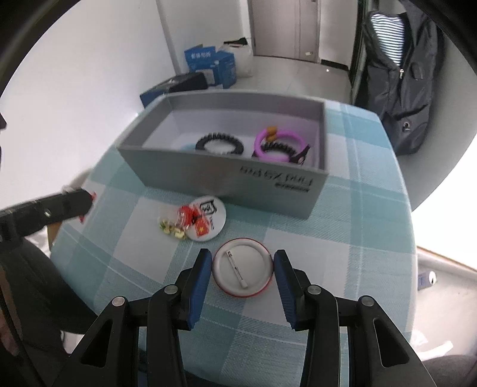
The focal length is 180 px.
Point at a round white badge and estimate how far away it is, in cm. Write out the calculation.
Location: (207, 226)
Endpoints: (203, 241), (209, 195)
Span in the image = √((209 - 203)² + (241 - 195)²) = 46 px
True span ≈ 4.1 cm
Depth = focal length · true span / span in the image = 180 · 4.1 / 46 = 16.0 cm
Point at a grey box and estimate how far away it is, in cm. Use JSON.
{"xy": [174, 112], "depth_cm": 20.2}
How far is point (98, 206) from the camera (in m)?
0.184
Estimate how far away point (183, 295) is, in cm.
7.4
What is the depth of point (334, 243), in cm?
14.0
